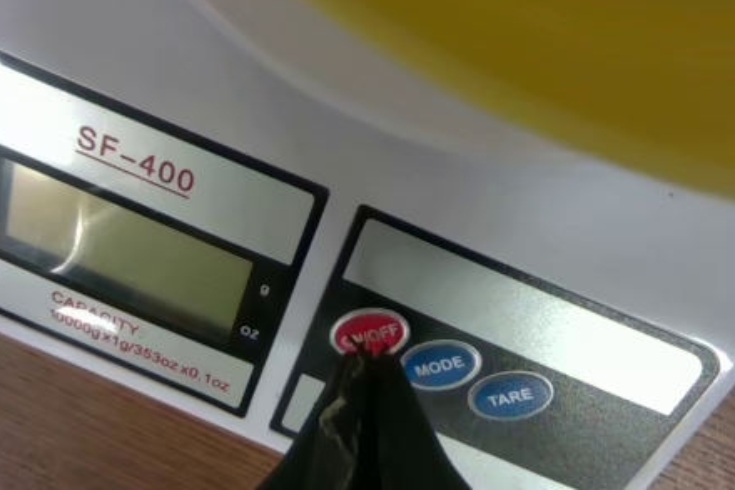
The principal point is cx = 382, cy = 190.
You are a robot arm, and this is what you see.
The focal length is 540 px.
> Provide the 3D position vector of the TARE button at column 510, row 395 in the camera's frame, axes x right, y forward, z up, in mm.
(24, 102, -38)
